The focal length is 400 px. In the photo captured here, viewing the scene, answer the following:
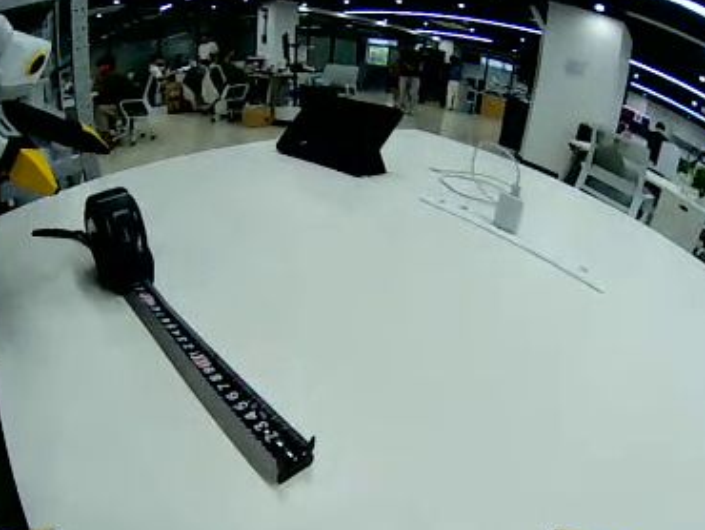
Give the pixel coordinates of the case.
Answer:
(119, 235)

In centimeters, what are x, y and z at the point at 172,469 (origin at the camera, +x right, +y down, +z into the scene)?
(-9.8, 11.0, 18.5)

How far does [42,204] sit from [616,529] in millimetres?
810

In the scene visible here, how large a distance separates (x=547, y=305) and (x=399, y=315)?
18.1cm

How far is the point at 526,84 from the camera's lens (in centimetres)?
497.0

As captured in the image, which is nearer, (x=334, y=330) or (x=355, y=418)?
(x=355, y=418)

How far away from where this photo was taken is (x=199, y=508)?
0.168m

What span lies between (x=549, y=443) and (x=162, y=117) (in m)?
5.727

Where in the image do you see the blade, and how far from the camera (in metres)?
(218, 386), 0.231 metres

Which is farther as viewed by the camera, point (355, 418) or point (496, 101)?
point (496, 101)

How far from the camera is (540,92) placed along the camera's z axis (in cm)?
468.5

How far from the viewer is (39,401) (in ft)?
0.671

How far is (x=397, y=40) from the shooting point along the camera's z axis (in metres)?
6.170

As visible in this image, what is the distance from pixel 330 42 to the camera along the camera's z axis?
5.865 meters

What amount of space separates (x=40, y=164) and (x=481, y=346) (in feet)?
1.263

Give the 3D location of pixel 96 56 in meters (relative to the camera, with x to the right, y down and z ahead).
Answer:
(-3.446, -3.289, 4.464)

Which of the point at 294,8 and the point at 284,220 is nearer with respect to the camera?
the point at 284,220

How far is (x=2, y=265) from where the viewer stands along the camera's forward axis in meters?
0.355

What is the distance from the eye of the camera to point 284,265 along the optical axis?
1.289 ft
